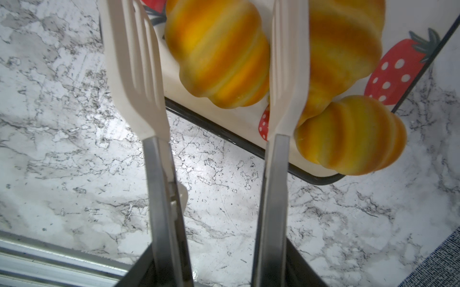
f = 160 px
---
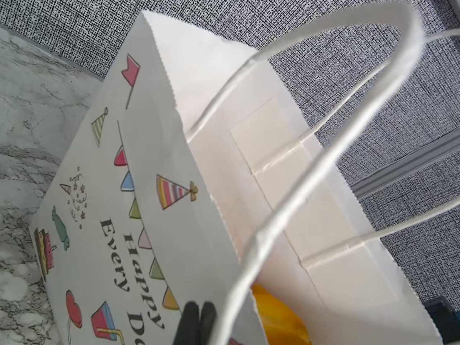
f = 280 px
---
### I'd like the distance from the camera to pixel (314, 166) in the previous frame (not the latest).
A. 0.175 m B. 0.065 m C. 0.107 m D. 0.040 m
A. 0.175 m

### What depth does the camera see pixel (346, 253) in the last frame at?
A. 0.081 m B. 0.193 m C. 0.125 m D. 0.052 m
B. 0.193 m

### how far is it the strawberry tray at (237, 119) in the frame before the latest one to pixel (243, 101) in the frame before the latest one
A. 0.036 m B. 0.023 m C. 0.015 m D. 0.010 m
A. 0.036 m

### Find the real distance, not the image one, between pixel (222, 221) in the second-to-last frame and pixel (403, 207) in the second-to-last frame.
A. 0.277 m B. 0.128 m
A. 0.277 m

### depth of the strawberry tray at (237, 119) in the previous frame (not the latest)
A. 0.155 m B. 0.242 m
A. 0.155 m

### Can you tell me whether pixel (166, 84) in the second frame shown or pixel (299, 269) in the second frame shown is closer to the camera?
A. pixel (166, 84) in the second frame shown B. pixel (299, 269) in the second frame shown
A. pixel (166, 84) in the second frame shown

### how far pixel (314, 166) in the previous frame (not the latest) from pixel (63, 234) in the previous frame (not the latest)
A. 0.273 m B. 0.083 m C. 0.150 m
A. 0.273 m

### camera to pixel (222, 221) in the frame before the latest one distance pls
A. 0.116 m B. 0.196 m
B. 0.196 m

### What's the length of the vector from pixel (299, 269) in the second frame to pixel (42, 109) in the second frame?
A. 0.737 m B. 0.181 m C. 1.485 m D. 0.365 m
D. 0.365 m

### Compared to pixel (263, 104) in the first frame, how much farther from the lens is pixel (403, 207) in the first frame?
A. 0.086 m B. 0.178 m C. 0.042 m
A. 0.086 m

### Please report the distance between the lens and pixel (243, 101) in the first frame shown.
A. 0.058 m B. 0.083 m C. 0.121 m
C. 0.121 m

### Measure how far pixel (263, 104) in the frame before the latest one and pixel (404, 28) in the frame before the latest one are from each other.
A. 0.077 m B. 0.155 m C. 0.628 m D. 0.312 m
B. 0.155 m

